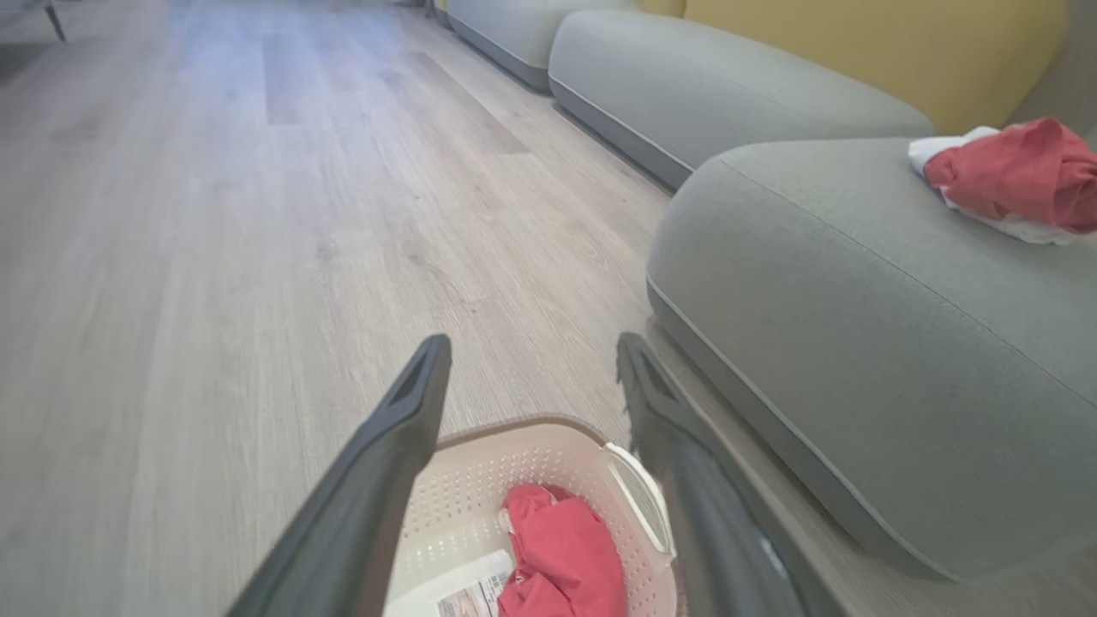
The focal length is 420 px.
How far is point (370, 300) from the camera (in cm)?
75.3
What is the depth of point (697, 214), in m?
0.607
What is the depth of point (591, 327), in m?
0.779
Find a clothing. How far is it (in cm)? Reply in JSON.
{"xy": [566, 584], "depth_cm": 38.5}
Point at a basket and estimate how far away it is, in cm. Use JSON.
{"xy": [546, 452], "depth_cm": 47.3}
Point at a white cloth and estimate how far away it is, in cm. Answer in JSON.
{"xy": [931, 148], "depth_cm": 52.6}
